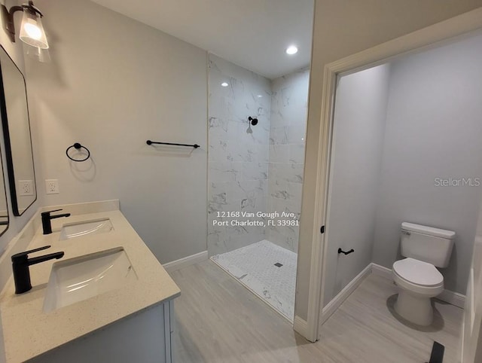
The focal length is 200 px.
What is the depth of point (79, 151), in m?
1.704
